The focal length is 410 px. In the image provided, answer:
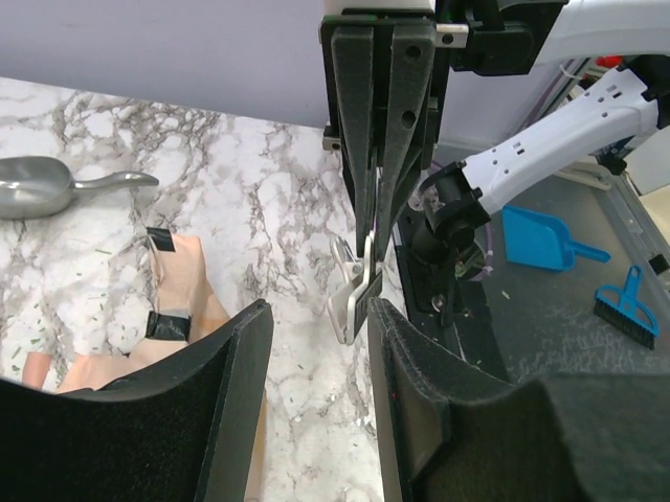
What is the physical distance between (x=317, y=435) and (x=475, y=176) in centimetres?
34.5

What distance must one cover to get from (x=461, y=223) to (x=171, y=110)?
0.482 m

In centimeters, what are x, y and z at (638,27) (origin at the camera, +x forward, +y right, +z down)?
(32.9, 24.2, -18.6)

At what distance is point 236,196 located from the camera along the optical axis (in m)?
0.585

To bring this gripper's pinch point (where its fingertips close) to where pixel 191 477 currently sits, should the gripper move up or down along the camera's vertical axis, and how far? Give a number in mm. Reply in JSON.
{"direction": "down", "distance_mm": 17}

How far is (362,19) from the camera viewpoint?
0.687ft

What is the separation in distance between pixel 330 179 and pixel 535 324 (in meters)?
0.378

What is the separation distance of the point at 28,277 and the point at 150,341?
273 mm

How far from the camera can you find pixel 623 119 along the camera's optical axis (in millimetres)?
414

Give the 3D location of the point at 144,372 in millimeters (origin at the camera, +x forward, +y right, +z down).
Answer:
(83, -39, 24)

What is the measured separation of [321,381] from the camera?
46.5cm

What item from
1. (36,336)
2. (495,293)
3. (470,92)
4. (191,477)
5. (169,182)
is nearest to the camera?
(191,477)

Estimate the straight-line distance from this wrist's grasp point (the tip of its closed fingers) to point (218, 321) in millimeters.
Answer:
236

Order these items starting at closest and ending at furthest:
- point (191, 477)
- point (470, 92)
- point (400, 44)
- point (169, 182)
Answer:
point (191, 477)
point (400, 44)
point (169, 182)
point (470, 92)

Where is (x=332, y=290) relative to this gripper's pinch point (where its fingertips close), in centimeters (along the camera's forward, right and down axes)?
(38.9, -0.1, 2.6)

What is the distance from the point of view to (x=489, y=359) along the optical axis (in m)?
0.538

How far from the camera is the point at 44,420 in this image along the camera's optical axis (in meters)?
0.037

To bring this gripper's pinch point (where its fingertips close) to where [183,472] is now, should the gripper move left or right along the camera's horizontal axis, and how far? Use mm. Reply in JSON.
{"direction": "left", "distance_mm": 17}

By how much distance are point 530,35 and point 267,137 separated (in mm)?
457

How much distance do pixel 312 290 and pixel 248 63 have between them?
0.388 metres

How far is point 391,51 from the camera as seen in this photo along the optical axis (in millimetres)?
212

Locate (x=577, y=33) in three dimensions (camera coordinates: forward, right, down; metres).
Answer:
(0.316, 0.186, -0.173)

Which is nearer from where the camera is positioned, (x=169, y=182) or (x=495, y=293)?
(x=169, y=182)

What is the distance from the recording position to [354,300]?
17.3 cm

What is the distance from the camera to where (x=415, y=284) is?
0.571 meters

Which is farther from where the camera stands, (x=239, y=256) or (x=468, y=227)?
(x=239, y=256)

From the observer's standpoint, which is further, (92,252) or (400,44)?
(92,252)
